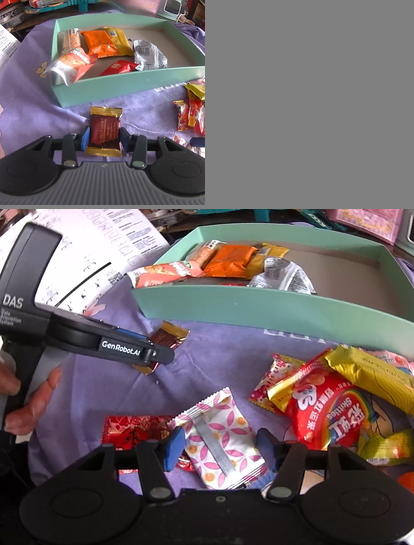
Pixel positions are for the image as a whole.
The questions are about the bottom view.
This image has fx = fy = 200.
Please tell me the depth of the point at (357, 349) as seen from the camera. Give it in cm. 16.2 centimetres
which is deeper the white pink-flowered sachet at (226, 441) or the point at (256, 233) the point at (256, 233)
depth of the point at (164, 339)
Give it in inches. 9.5 inches
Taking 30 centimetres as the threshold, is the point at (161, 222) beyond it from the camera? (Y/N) Y
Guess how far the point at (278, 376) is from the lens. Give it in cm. 17.8 centimetres
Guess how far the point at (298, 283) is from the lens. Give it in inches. 8.3 inches
